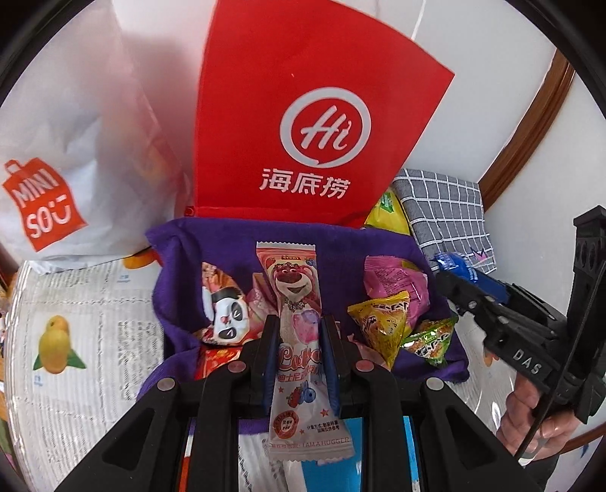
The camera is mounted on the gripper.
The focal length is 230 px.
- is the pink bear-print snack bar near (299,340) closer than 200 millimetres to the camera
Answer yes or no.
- Yes.
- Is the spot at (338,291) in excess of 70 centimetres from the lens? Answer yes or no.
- No.
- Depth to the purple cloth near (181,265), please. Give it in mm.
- Approximately 206 millimetres.
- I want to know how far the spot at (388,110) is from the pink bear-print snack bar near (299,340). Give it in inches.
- They're about 8.1 inches apart.
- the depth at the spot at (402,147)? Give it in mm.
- Looks like 211 millimetres.
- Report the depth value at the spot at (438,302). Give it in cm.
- That's 27.8 centimetres.
